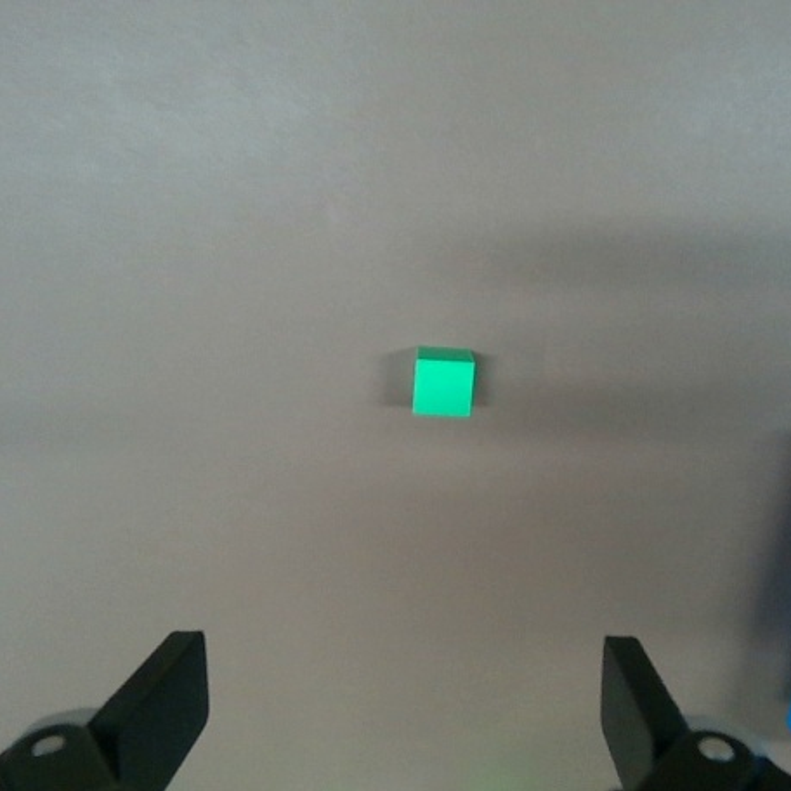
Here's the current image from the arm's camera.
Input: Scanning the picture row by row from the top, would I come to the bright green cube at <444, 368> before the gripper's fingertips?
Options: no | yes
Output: yes
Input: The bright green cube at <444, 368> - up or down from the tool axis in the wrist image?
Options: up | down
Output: up
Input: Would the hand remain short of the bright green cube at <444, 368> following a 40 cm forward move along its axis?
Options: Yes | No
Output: No
